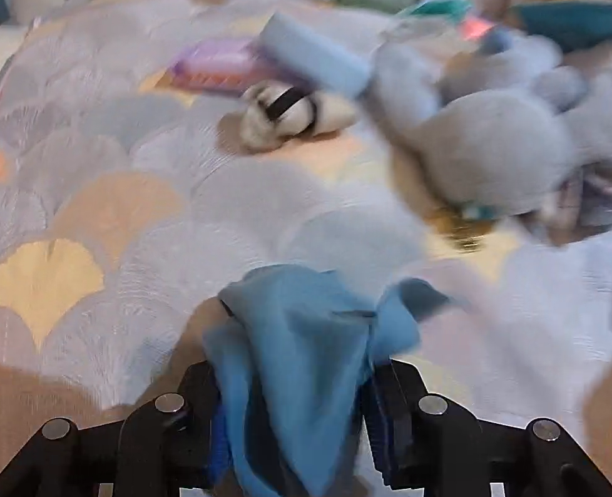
viewer distance to the spot at <253, 117>: 16.6 centimetres
range the spot at <223, 243> to the spot at <325, 399>: 8.0 centimetres
distance camera to the spot at <223, 243>: 15.0 centimetres
measured depth of the spot at <535, 90>: 15.9 centimetres
the spot at <52, 355> depth estimate: 11.3 centimetres
lens-to-spot at <325, 399> distance: 9.3 centimetres
depth of the spot at <396, 229>: 16.8 centimetres
